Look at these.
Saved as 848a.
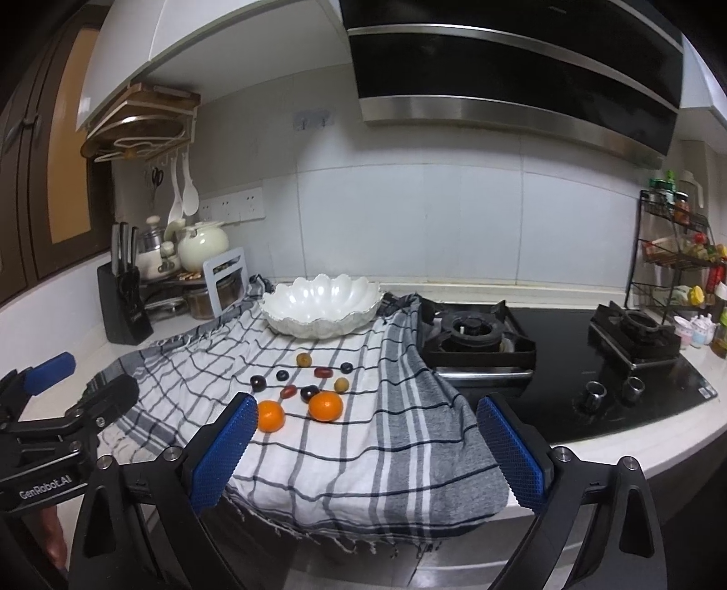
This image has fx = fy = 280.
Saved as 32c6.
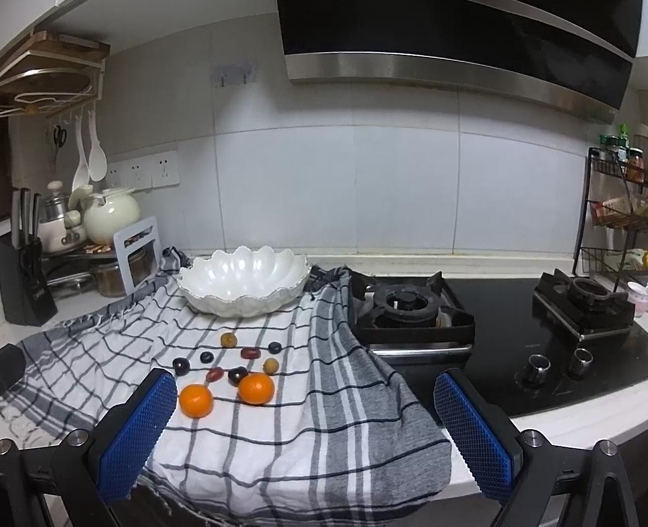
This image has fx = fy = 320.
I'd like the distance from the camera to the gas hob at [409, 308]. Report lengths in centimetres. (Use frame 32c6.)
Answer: 52.9
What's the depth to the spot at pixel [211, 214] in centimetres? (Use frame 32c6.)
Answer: 76.8
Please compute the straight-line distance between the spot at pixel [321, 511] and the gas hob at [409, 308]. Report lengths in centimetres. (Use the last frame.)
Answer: 35.9
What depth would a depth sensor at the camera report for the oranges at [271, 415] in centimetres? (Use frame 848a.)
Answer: 33.6
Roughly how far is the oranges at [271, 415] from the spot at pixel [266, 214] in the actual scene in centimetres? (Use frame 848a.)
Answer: 59.2
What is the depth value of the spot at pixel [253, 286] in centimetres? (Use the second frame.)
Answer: 70.6
